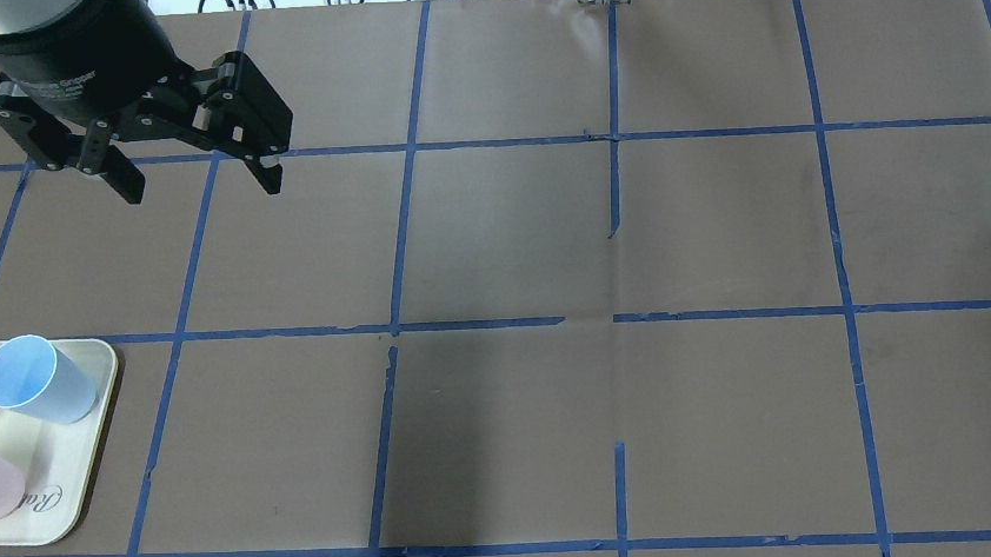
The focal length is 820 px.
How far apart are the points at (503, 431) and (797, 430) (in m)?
0.30
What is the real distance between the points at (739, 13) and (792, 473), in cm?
59.6
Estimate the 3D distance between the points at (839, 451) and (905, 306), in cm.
17.8
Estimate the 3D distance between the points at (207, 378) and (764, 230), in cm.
62.5
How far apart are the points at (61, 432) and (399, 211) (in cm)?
42.3
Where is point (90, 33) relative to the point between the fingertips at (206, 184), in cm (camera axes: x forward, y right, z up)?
-15.7, 2.1, 4.2
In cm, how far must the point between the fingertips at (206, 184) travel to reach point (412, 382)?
36.6
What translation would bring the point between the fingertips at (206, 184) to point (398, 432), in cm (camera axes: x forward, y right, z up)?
30.6, 5.1, -20.0
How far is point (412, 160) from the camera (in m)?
0.99
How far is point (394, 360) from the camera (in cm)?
87.5
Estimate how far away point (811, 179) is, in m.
0.94
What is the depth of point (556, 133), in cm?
99.0
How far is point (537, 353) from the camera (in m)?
0.87
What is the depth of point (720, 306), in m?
0.88
